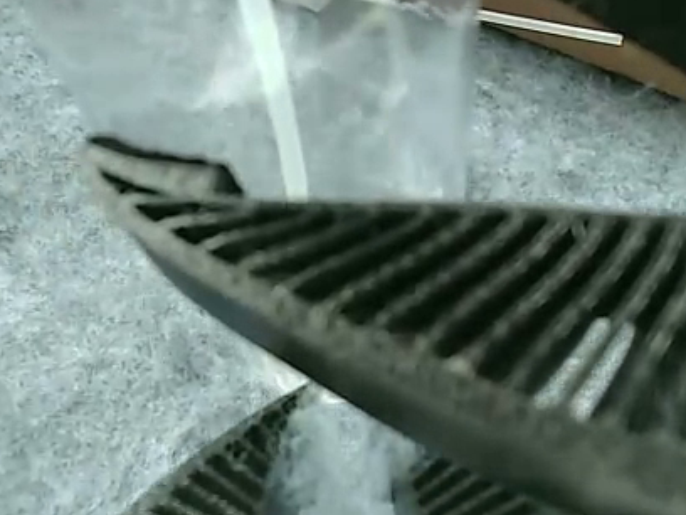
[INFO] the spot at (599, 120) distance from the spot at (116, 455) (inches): 7.2
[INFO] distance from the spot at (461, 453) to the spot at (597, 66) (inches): 9.3
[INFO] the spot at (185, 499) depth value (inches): 4.0
